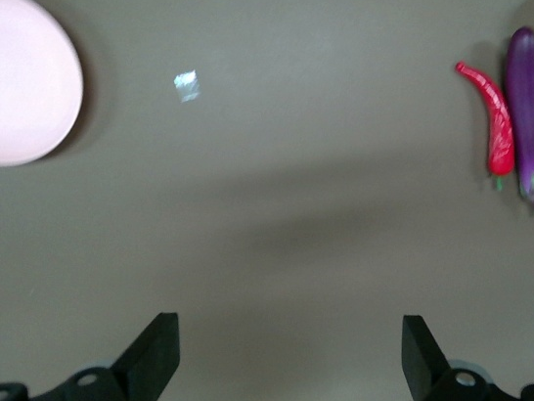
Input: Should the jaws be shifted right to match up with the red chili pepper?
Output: yes
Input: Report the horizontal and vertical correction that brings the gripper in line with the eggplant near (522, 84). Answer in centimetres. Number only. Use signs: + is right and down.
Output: [+26.7, -15.3]
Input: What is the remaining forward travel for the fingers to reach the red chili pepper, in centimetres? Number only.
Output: 33.9
